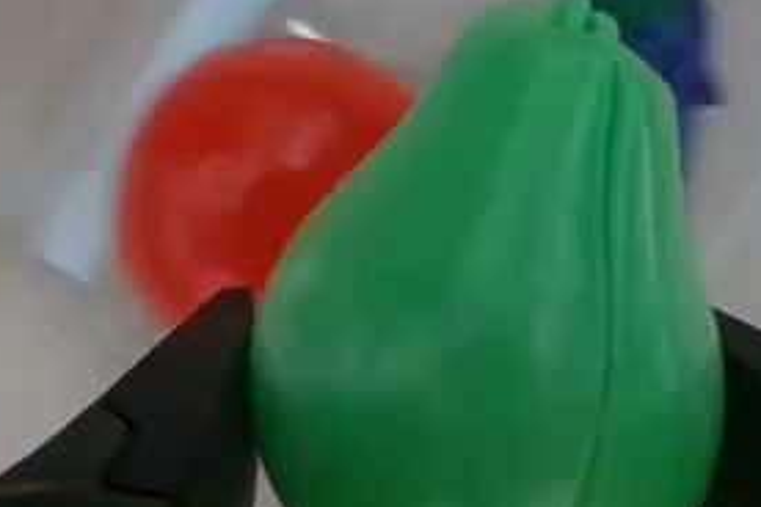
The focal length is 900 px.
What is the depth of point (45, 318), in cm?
17.0
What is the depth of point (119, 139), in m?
0.167
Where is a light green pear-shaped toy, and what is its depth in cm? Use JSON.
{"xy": [494, 348], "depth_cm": 7.5}
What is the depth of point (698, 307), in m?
0.083
